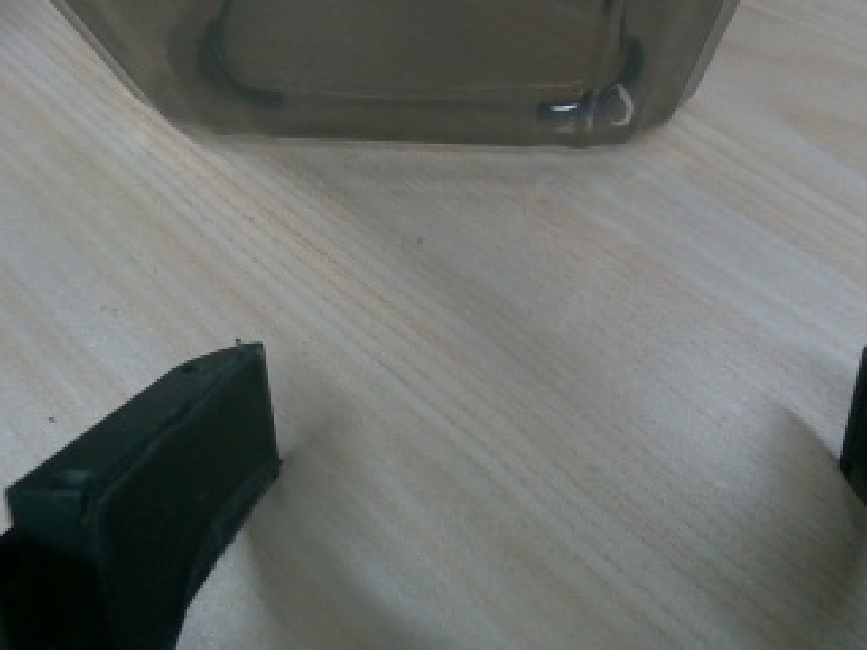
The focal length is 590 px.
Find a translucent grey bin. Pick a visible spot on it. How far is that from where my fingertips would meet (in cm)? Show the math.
Where the fingertips would meet: at (552, 358), depth ≈ 11.2 cm
Translucent grey bin: at (573, 74), depth ≈ 13.8 cm
Forward = object depth - fingertip depth = 13.8 - 11.2 = 2.6 cm
Right of the fingertips ≈ 0.7 cm
Down from the fingertips ≈ -6.5 cm
Straight-line distance = √(forward² + right² + down²) = √(2.6² + 0.7² + (-6.5)²) = 7.0 cm
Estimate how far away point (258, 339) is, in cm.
10.9
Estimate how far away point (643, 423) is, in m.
0.102
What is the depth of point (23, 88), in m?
0.138
